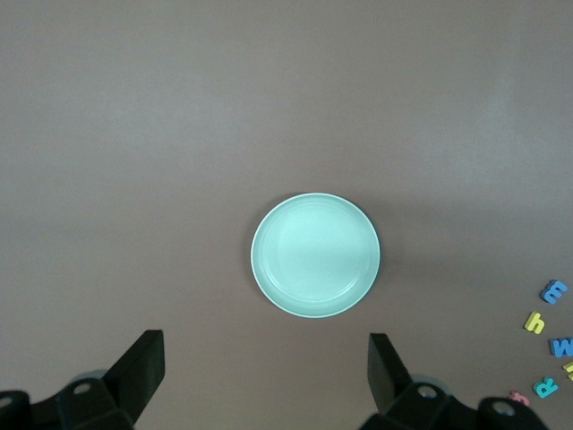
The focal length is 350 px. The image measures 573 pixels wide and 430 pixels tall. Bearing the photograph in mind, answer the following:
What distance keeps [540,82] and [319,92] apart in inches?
13.29

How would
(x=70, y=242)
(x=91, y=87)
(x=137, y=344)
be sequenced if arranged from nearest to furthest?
(x=137, y=344) < (x=91, y=87) < (x=70, y=242)

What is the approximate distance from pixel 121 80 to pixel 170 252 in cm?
27.4

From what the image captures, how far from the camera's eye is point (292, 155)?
0.54m

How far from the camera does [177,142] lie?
536 millimetres

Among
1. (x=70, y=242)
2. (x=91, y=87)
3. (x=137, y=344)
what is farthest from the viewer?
(x=70, y=242)

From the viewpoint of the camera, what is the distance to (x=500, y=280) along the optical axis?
573 millimetres

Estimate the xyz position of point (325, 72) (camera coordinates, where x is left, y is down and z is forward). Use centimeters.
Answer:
(-5.4, -22.1, 52.0)

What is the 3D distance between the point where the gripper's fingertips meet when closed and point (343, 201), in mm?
382

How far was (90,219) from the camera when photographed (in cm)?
55.4

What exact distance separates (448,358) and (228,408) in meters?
0.39

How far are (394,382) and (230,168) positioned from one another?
1.530ft

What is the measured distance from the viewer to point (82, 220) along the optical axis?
1.819 feet

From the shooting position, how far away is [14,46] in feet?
1.68

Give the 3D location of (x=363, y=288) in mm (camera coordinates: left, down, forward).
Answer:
(-118, 111, 549)

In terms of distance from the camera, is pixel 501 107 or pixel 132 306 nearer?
pixel 501 107

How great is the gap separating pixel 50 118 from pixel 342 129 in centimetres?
44.9

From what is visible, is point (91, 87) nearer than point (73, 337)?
Yes

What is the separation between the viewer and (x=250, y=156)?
0.54 m

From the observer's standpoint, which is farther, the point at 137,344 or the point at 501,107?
the point at 501,107

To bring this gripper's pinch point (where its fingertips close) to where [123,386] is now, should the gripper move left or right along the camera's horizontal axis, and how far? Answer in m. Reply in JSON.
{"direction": "left", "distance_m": 0.045}

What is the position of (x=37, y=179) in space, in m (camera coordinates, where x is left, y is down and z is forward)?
(0.398, -0.062, 0.543)

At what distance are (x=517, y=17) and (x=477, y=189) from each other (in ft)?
0.84

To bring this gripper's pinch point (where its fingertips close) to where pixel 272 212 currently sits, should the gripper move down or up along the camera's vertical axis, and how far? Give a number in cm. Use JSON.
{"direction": "up", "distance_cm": 7.2}

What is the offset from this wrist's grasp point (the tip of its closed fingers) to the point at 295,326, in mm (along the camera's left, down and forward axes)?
(-20, 119, 422)

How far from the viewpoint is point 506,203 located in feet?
1.81

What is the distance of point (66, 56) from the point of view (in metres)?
0.52
